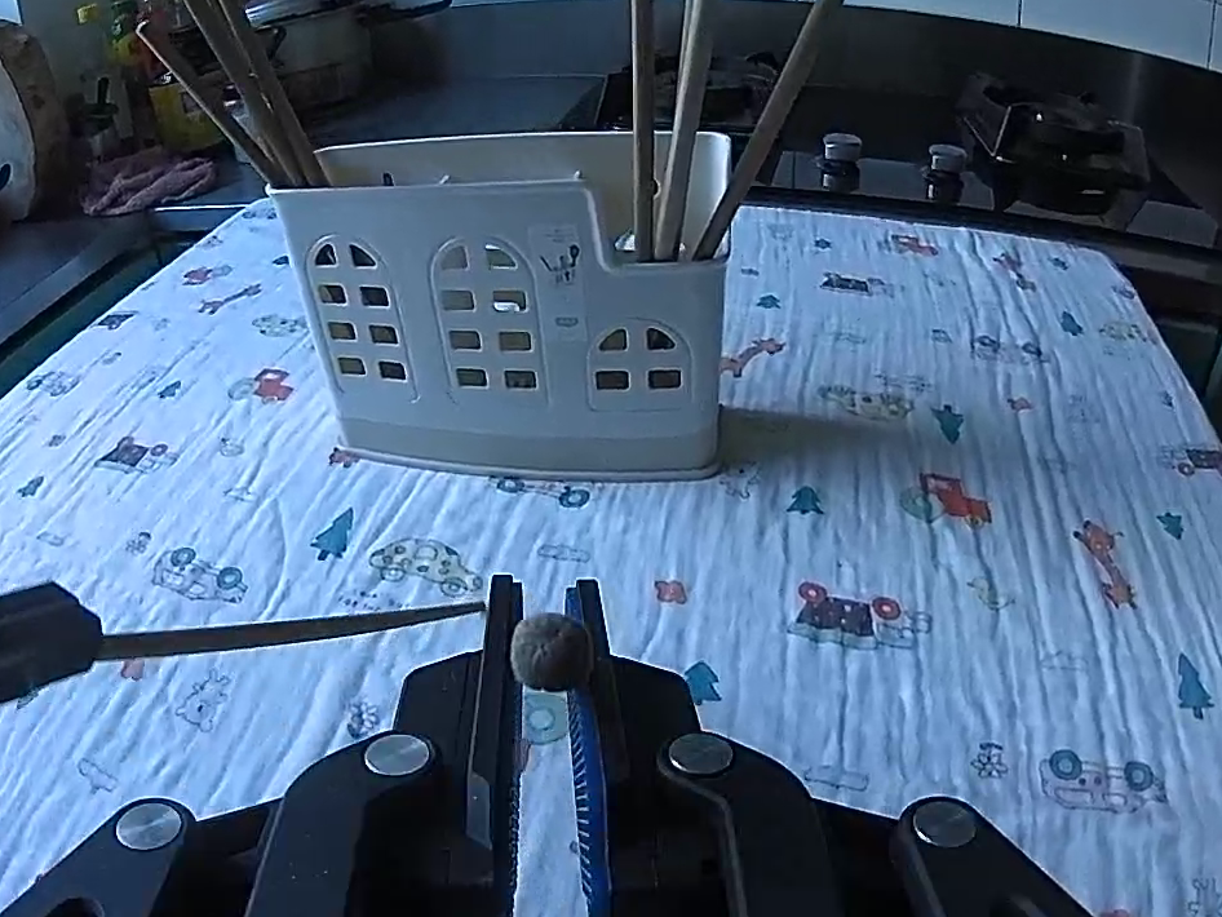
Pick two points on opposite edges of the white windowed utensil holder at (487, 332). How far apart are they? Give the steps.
True size ~ 15.8 cm
Opposite edges: (496, 136), (505, 475)
Size in pixels = sqrt((505 - 496)**2 + (475 - 136)**2) = 339 px
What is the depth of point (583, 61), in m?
1.10
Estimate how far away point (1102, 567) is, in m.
0.28
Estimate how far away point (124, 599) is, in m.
0.33
